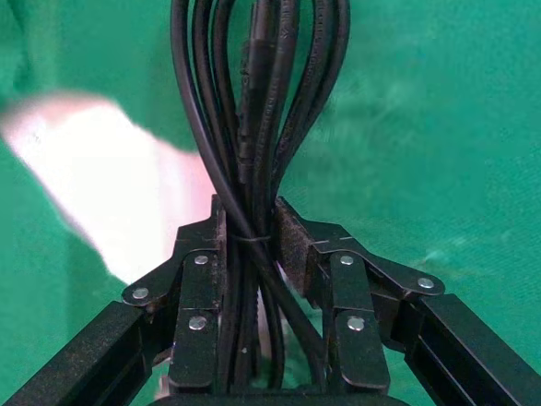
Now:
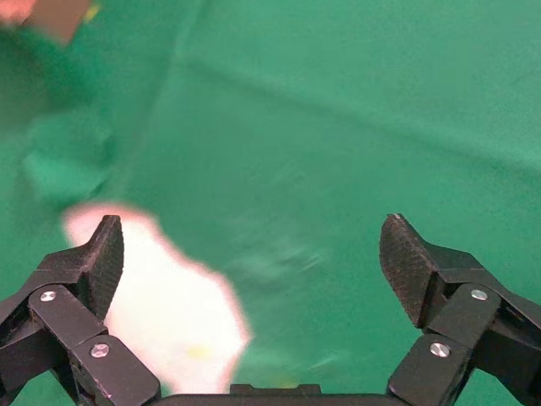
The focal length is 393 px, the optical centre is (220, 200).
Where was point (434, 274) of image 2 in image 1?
on the gripper
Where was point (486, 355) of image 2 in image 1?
on the gripper
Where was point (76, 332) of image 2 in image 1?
on the gripper
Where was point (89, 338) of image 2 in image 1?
on the gripper
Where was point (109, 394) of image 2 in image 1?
on the gripper
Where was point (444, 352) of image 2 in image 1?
on the gripper
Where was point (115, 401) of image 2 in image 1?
on the gripper
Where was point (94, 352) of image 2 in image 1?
on the gripper
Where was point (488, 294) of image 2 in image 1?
on the gripper
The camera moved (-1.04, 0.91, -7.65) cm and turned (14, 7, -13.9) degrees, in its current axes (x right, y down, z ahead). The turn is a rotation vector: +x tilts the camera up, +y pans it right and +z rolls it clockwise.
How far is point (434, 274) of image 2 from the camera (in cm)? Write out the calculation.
Same point in image 1: it moves with the camera, so can't triangulate
Depth ≈ 11.7 cm
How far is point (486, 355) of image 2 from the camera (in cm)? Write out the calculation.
Same point in image 1: it moves with the camera, so can't triangulate
Depth ≈ 10.3 cm
